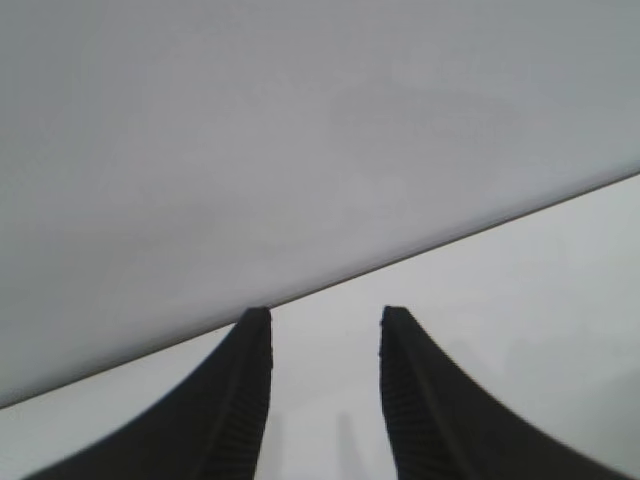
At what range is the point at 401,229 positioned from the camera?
29.8 centimetres

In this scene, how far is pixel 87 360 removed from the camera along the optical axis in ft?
0.948

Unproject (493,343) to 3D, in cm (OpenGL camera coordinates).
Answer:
(9.1, -6.4, -28.2)

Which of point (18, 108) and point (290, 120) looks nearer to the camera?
point (18, 108)

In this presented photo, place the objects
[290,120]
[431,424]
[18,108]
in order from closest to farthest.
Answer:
1. [431,424]
2. [18,108]
3. [290,120]

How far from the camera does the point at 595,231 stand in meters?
0.317

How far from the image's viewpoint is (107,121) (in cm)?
17.3

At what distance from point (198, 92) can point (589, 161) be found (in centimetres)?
24.2

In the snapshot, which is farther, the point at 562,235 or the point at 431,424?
the point at 562,235

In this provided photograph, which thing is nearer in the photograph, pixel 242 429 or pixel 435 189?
pixel 242 429

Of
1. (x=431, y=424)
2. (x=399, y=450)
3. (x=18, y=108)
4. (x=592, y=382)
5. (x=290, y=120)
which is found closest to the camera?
(x=431, y=424)

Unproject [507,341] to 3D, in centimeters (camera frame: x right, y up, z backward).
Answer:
(9.8, -6.2, -28.2)

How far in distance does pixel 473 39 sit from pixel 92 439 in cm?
26.3

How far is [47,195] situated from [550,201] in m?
0.289

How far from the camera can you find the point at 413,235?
0.308m

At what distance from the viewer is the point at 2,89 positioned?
0.152 metres

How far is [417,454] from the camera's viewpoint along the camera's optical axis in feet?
0.279

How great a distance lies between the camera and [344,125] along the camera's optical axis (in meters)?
0.214

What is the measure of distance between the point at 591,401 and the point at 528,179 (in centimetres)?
12.4

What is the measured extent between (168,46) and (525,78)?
155 millimetres

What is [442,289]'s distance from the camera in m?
0.303

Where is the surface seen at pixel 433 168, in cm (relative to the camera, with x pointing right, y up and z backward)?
(5.4, 2.9, -26.0)

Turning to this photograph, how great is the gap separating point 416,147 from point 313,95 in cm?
6.7
